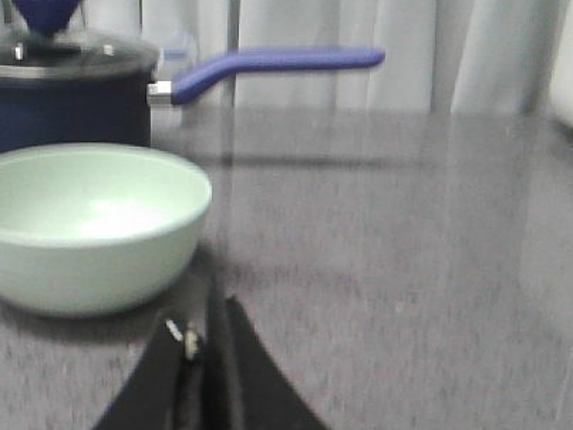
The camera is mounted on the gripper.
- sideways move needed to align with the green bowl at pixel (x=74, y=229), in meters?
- My estimate is 0.073 metres to the left.
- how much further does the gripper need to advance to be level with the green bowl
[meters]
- Roughly 0.276 metres.
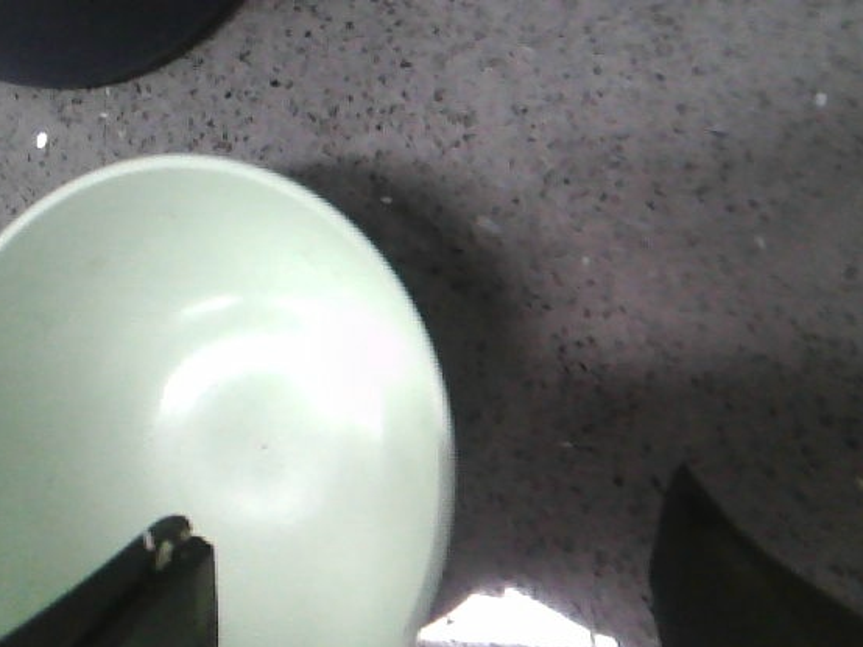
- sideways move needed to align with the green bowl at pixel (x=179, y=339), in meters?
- My estimate is 0.071 metres to the left.
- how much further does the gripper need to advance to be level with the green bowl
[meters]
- Roughly 0.110 metres.
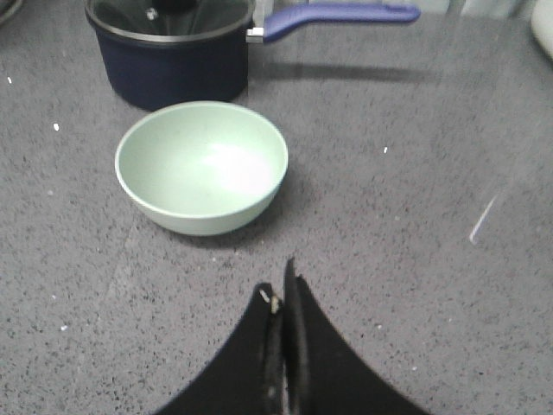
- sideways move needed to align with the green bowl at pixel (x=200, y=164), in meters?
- My estimate is 0.073 metres to the left.
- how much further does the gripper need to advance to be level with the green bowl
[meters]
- Roughly 0.283 metres.
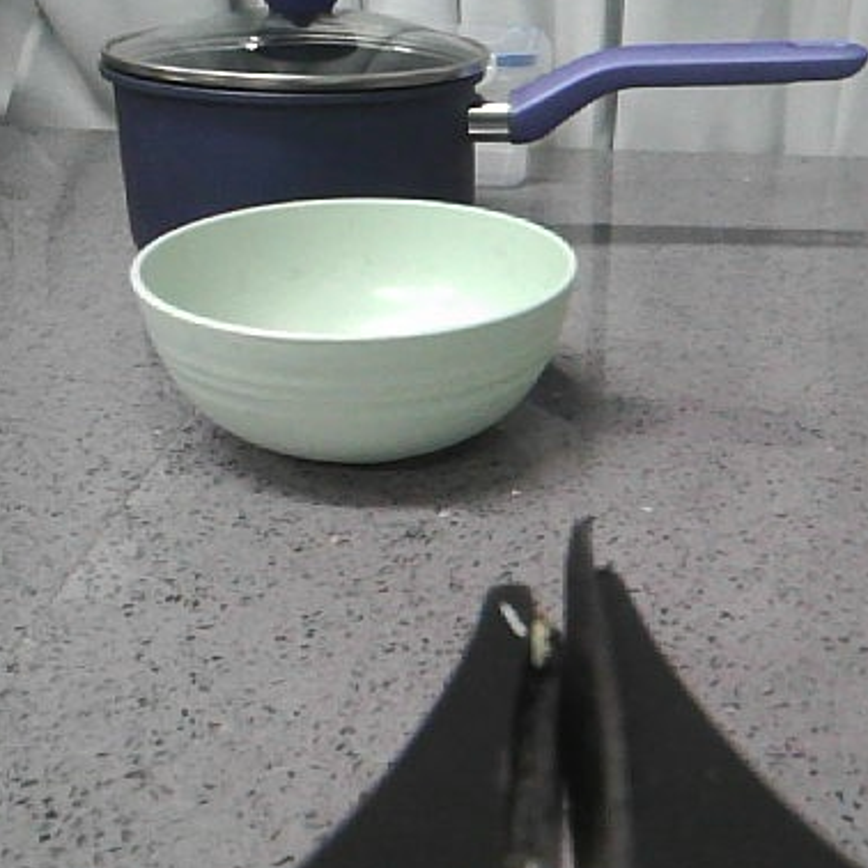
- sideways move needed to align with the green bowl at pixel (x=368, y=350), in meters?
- My estimate is 0.047 metres to the left.
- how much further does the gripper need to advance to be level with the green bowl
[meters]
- Roughly 0.173 metres.
